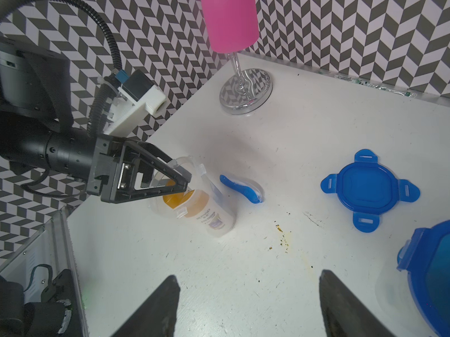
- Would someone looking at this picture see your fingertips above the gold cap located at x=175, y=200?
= no
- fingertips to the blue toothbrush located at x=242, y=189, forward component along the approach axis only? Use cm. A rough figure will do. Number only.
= 24
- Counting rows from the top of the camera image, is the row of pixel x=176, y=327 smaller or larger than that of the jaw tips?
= larger
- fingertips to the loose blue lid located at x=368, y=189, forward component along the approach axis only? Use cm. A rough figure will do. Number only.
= 19
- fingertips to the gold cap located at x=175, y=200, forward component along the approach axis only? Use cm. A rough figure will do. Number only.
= 16
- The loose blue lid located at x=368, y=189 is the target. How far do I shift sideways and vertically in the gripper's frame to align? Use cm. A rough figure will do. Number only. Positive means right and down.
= [+20, +6]
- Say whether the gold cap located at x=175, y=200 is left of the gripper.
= yes
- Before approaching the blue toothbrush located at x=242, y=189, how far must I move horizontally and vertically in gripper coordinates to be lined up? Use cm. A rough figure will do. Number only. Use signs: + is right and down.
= [+1, +9]
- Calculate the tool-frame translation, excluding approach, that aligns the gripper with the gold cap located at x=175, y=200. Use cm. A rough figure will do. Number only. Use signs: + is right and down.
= [-9, +6]
